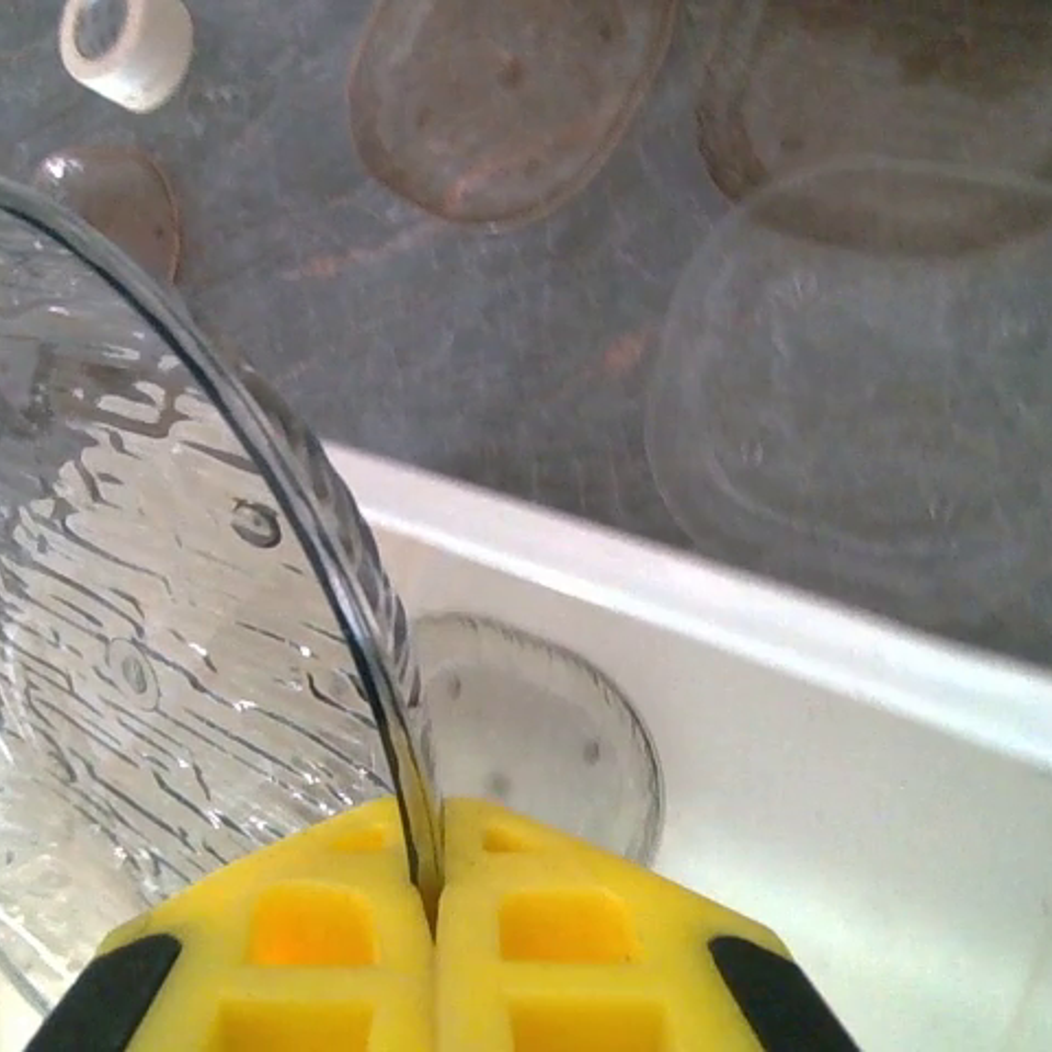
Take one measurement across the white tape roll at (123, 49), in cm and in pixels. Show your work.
Physical size ~ 7.1 cm
Edge pixels: (62, 55), (189, 55)
Size in pixels = 189 - 62 = 127 px
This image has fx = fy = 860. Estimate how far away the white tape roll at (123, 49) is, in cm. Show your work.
Depth = focal length * physical size / size in pixels = 860 * 7.1 / 127 = 48.1 cm
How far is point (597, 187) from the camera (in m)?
0.359
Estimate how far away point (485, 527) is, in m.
0.182
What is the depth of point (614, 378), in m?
0.353
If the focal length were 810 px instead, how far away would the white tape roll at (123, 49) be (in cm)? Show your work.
Depth = focal length * physical size / size in pixels = 810 * 7.1 / 127 = 45.3 cm
